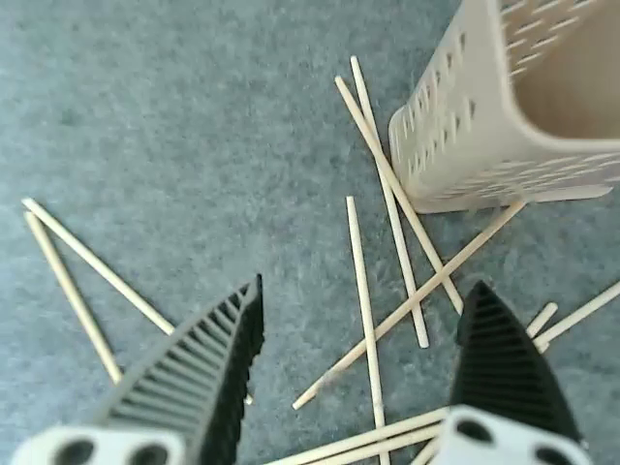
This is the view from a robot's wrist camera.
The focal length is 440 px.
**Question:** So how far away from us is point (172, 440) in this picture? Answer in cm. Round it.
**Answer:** around 7 cm

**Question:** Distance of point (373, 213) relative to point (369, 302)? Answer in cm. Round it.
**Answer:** around 5 cm

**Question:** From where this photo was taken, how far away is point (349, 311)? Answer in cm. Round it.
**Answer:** around 25 cm

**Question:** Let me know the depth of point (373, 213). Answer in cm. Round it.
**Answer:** around 25 cm

